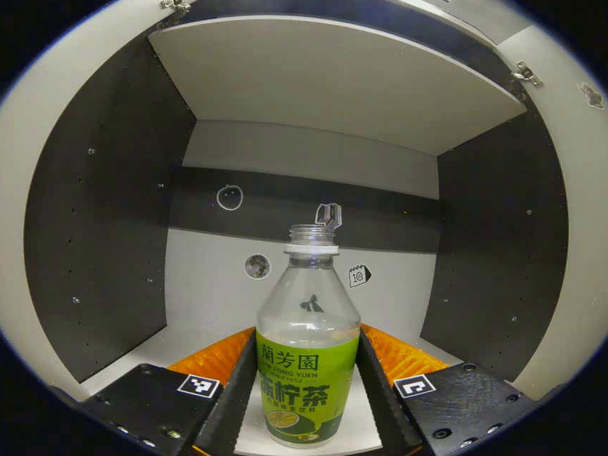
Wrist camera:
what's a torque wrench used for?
tightening bolts to a set torque

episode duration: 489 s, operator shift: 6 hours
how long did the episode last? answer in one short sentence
the episode lasted 489 seconds.

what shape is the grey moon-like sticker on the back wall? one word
round

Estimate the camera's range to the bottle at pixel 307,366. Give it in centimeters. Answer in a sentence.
The bottle at pixel 307,366 is at a depth of 9.2 cm.

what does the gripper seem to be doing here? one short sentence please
it seems to be gripping a drink container to place it in or take it out of a cabinet.

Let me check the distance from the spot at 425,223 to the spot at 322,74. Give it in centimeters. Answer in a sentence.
Measured point to point, the spot at 425,223 and the spot at 322,74 are 32.0 cm apart.

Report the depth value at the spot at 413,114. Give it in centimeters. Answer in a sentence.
The distance between the lens and the spot at 413,114 is 26.7 cm.

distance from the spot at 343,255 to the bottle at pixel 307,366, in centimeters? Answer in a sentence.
A straight line from the spot at 343,255 to the bottle at pixel 307,366 would be 26.5 cm long.

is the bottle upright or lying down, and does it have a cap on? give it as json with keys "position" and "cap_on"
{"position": "upright", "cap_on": false}

